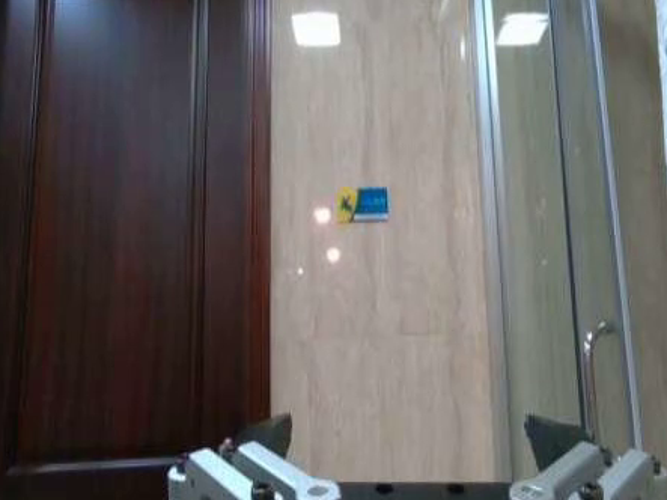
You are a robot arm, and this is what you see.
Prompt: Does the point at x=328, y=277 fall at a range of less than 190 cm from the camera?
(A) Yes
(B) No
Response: (A)

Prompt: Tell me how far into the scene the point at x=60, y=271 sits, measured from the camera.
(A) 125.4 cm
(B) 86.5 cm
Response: (A)

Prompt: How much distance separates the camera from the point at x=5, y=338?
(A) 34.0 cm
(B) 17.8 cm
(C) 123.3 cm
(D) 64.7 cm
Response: (C)

